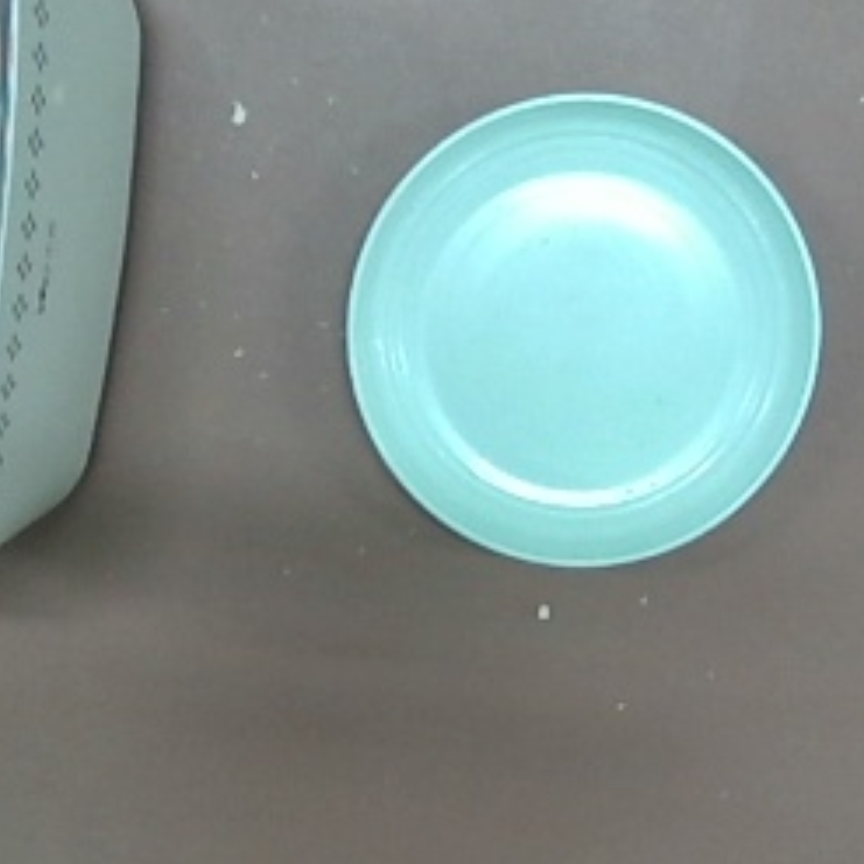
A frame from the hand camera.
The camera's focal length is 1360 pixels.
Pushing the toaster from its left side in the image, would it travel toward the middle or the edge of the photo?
The middle.
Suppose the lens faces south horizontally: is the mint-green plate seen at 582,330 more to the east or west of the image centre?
West.
